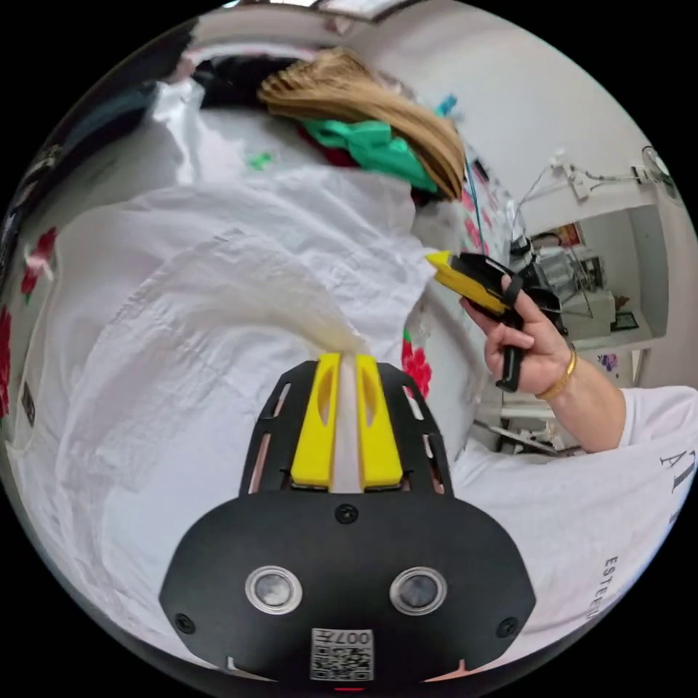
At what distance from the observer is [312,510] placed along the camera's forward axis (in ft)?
0.15

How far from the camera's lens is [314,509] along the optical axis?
0.152ft
